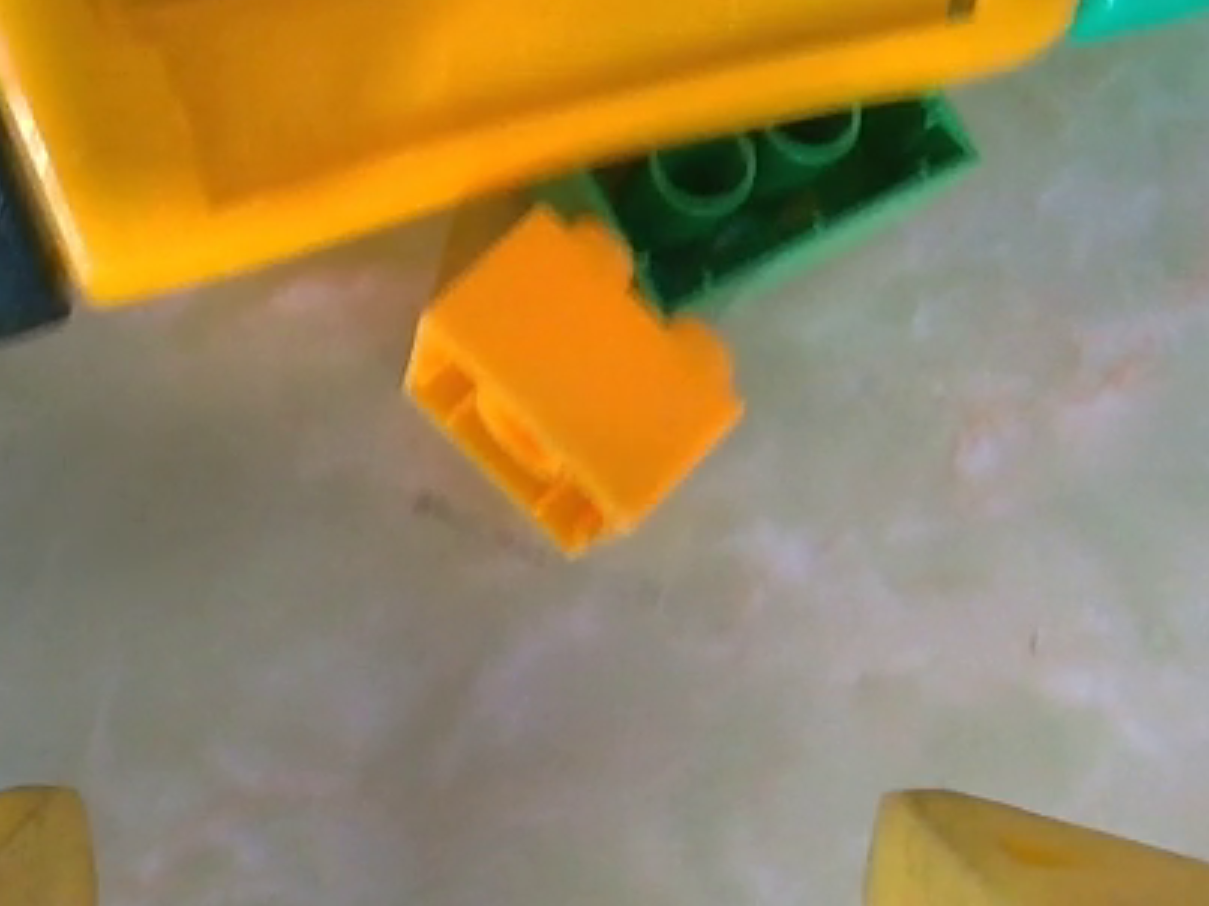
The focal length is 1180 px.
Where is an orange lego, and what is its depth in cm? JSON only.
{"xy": [580, 400], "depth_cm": 12.4}
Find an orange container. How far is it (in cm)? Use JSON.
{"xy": [214, 109], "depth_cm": 11.3}
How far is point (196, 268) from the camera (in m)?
0.121
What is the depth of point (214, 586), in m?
0.147
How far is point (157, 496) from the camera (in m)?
0.148
